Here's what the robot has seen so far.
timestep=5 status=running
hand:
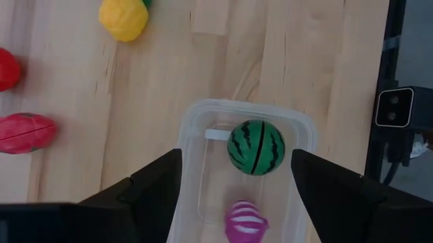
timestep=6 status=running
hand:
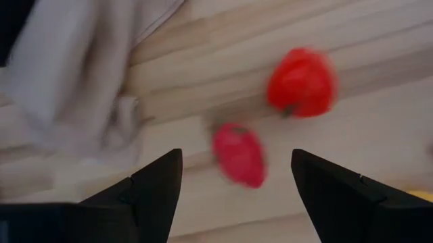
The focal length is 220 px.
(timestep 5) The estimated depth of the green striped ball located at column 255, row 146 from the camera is 21.6cm.
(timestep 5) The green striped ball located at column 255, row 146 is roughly 5.8cm across.
